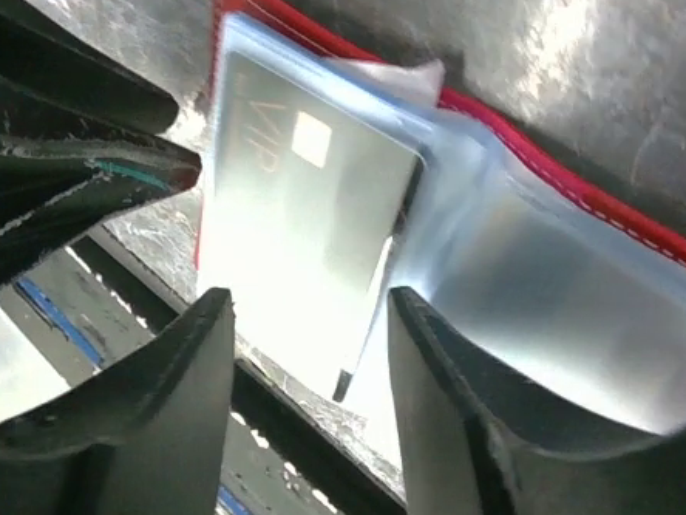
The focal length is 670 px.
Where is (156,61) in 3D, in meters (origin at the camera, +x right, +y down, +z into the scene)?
(-0.057, -0.060, 0.199)

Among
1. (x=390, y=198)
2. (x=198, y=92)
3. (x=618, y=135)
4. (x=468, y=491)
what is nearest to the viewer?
(x=468, y=491)

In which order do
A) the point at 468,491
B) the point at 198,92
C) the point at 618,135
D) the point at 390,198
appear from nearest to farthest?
the point at 468,491, the point at 618,135, the point at 390,198, the point at 198,92

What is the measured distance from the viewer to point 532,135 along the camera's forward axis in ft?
0.42

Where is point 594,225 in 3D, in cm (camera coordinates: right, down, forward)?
(4.6, -0.6, 12.3)

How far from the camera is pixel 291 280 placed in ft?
0.57

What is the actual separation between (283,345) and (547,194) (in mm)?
95

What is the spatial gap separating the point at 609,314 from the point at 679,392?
0.058ft

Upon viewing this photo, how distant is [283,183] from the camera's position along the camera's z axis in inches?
6.15

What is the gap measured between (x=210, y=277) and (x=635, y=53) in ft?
0.43

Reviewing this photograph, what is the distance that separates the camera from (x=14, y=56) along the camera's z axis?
0.487ft

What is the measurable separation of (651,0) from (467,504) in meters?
0.08

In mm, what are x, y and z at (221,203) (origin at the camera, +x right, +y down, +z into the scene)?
(-32, -15, 176)

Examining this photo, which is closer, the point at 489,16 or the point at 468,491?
the point at 468,491

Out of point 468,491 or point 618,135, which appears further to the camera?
point 618,135

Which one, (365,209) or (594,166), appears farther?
(365,209)

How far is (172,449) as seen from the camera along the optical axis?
3.16 inches

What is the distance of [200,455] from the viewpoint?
3.89 inches

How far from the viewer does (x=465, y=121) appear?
0.428ft

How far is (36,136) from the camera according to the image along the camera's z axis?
127 mm

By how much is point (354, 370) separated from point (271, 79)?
0.08m

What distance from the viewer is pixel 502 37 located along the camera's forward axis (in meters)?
0.12

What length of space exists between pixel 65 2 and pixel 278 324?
0.441 ft
